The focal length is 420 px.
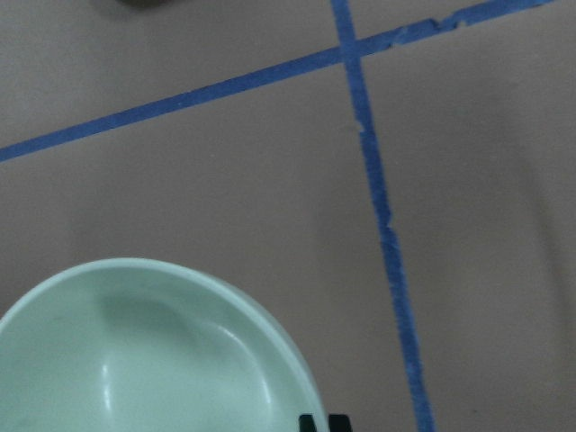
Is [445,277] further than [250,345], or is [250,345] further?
[445,277]

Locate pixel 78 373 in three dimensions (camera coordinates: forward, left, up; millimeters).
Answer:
(195, 99, -75)

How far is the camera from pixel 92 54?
291 millimetres

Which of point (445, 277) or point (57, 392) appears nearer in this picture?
point (57, 392)

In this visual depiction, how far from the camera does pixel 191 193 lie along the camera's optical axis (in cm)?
27.4

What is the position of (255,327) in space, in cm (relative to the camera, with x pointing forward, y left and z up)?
(19.5, 1.6, -5.3)

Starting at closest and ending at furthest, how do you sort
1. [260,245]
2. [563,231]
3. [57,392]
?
[57,392]
[563,231]
[260,245]

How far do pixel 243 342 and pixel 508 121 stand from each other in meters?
0.179

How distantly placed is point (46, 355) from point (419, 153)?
0.707 ft

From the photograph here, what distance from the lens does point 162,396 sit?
0.194 metres

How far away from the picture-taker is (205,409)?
19.2 centimetres

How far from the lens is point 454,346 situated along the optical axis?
0.235 meters

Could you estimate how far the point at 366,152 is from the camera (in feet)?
0.799

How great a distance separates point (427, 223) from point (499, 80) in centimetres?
8.6

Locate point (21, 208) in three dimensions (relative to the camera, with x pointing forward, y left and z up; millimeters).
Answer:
(312, 202, 5)

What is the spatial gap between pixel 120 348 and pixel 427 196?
0.178 meters

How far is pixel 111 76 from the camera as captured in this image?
0.288 m

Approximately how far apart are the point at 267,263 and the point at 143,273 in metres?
0.091

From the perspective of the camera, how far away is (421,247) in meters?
0.238

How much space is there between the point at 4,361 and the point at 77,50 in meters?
0.213

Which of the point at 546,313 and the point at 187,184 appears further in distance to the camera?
the point at 187,184

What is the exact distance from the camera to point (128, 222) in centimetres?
28.8

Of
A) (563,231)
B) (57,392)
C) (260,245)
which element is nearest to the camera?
(57,392)
